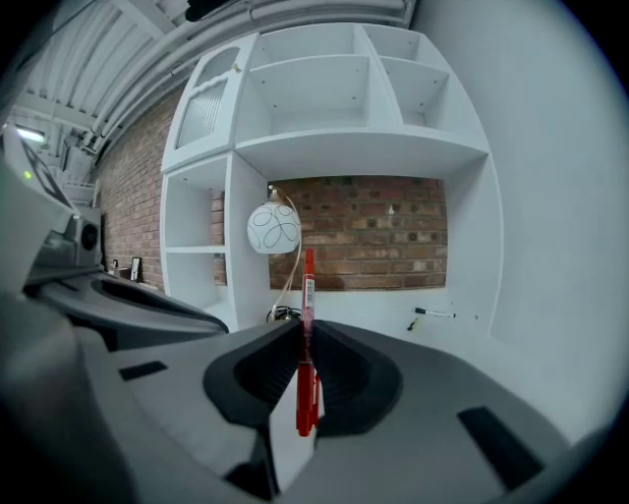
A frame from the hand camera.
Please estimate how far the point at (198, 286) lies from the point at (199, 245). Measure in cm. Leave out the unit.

15.8

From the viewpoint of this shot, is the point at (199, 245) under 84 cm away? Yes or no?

Yes.

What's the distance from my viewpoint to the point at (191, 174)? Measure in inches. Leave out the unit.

14.4

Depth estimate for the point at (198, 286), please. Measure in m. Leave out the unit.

0.502

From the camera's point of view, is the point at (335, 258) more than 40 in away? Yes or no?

No.

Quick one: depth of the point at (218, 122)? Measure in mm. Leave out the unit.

290

